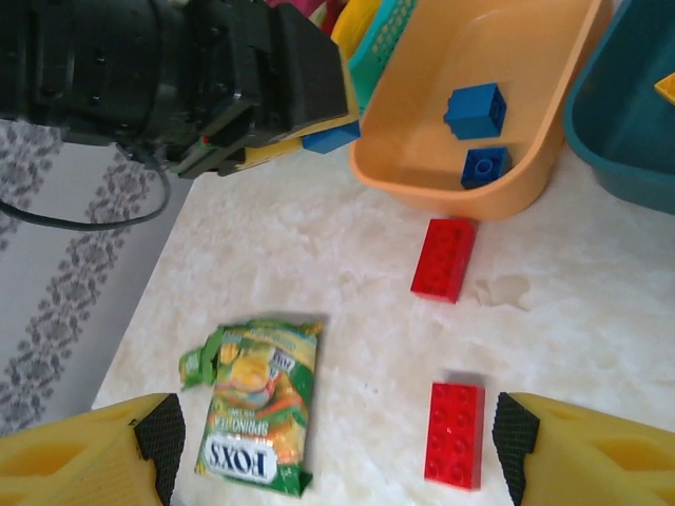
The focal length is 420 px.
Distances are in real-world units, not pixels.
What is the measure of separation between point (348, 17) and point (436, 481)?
0.447 meters

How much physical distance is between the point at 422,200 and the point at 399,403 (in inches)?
6.29

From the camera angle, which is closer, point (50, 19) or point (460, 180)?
point (50, 19)

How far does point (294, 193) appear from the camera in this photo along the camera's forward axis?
49.8 centimetres

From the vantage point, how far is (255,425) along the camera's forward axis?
36.1 cm

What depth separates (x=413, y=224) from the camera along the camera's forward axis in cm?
37.8

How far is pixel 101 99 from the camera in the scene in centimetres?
14.8

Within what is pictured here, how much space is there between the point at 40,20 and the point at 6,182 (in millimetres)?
524

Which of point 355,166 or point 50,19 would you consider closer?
point 50,19

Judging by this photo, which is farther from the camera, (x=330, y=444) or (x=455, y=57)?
(x=455, y=57)

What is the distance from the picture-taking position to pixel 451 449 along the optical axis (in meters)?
0.267

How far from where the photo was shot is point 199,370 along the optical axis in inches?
17.39

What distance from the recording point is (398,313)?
35.3cm

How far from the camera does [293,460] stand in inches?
13.21

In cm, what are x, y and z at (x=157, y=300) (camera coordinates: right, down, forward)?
(-25.7, 6.2, 59.1)

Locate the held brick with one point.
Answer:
[333,135]

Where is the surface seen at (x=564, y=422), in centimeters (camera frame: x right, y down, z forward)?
(4.1, 3.0, 7.4)

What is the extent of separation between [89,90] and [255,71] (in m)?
0.059
